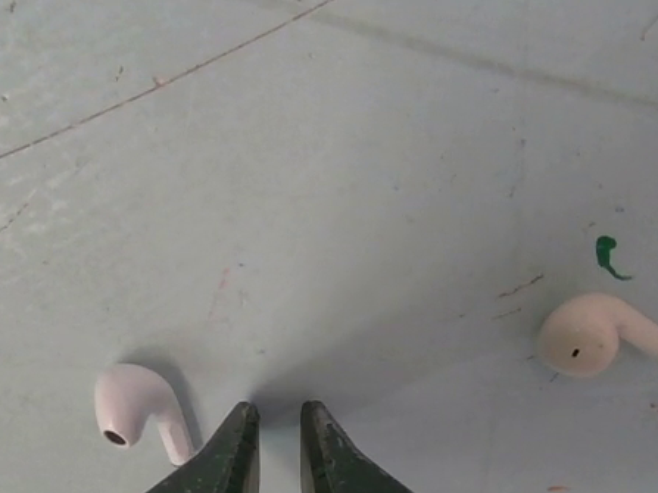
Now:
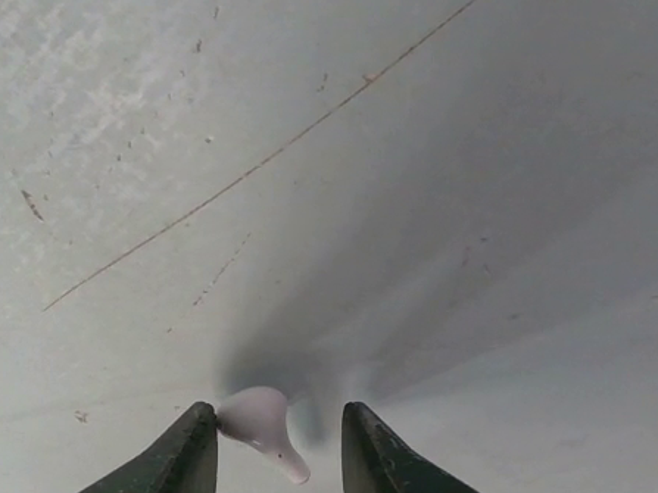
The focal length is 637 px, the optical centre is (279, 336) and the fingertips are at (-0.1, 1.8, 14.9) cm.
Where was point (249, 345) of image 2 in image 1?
[4, 326]
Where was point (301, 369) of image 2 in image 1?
[52, 366]
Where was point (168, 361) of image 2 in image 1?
out of view
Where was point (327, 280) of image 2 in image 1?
[92, 272]
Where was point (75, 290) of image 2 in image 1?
out of view
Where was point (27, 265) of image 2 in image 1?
out of view
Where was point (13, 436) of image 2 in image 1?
out of view
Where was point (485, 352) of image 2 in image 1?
[231, 385]
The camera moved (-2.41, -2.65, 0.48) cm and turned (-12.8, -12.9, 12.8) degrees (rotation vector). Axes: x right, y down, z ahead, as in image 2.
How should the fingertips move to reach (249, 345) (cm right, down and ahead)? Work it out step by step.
Same point in image 1: (4, 326)
Lens distortion: small
Corrected for the turn = (4, 326) rotated by (12.8, 12.9, -12.8) degrees = (146, 231)
Shift in y = 231 - 345 = -114 px
Pixels from centre = 231 - 336 = -105 px
Depth = (focal length * move down - pixels from centre * move ahead) / shift = (637 * (-2.65) - (-105) * 0.48) / (-114) = (-1688.05 - (-50.4)) / (-114) = -1637.65 / (-114) = 14.4 cm
Right of the camera = (x - centre x) * depth / focal length = (249 - 279) * 14.4 / 637 = -0.7 cm
Down from the camera = (y - centre y) * depth / focal length = (345 - 336) * 14.4 / 637 = 0.2 cm
From the fingertips = (right, down, depth) - fingertips = (-0.7, 0.2, 14.4) - (-0.1, 1.8, 14.9) = (-0.6, -1.6, -0.5) cm
If I closed now, would that point be between the fingertips? maybe
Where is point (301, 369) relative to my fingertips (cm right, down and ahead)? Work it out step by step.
Same point in image 1: (52, 366)
Lens distortion: small
Corrected for the turn = (52, 366) rotated by (12.8, 12.9, -12.8) degrees = (198, 257)
Shift in y = 257 - 369 = -112 px
Pixels from centre = 257 - 336 = -79 px
Depth = (focal length * move down - pixels from centre * move ahead) / shift = (637 * (-2.65) - (-79) * 0.48) / (-112) = (-1688.05 - (-37.92)) / (-112) = -1650.13 / (-112) = 14.7 cm
Right of the camera = (x - centre x) * depth / focal length = (301 - 279) * 14.7 / 637 = 0.5 cm
Down from the camera = (y - centre y) * depth / focal length = (369 - 336) * 14.7 / 637 = 0.8 cm
From the fingertips = (right, down, depth) - fingertips = (0.5, 0.8, 14.7) - (-0.1, 1.8, 14.9) = (0.6, -1.0, -0.2) cm
If I closed now, would that point be between the fingertips? maybe
